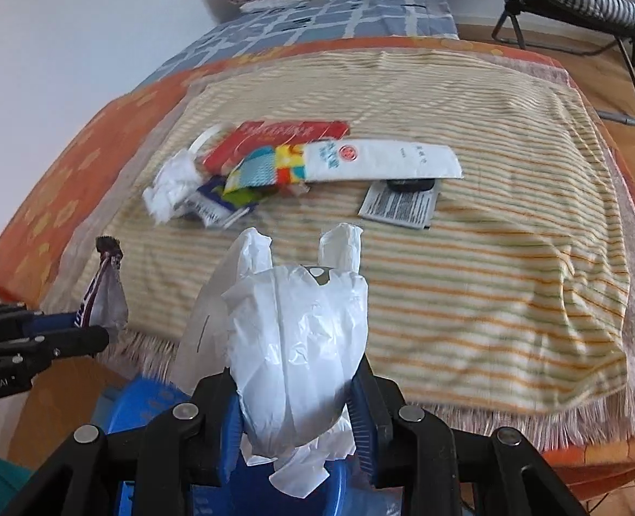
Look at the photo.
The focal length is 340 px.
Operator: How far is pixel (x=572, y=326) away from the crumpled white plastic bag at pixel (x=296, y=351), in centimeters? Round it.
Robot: 20 cm
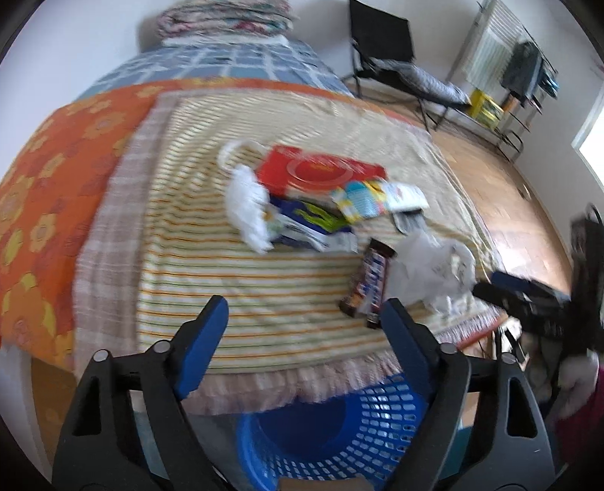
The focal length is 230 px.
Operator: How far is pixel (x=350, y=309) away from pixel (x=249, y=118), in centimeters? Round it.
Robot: 33 cm
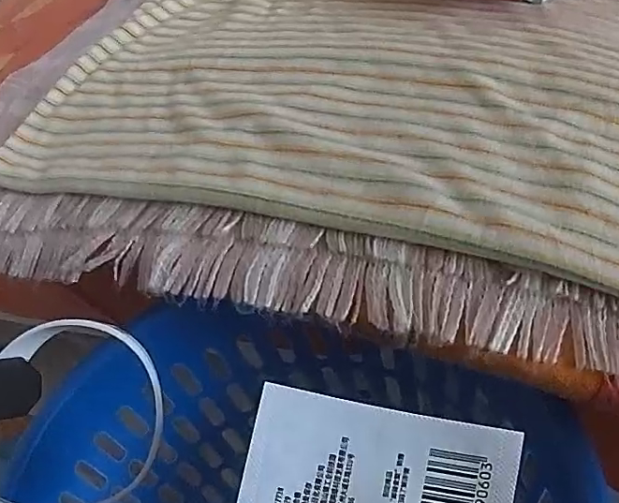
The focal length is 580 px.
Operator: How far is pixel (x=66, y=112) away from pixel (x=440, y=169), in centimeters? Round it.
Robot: 21 cm
